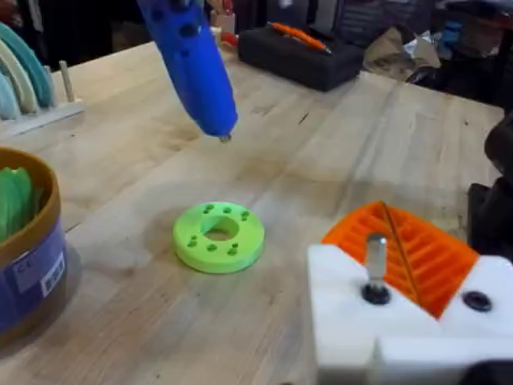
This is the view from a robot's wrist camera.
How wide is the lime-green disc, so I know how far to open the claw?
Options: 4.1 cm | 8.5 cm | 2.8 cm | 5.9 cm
8.5 cm
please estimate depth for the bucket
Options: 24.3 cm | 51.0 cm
24.3 cm
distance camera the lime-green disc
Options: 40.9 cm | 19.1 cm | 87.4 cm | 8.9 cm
40.9 cm
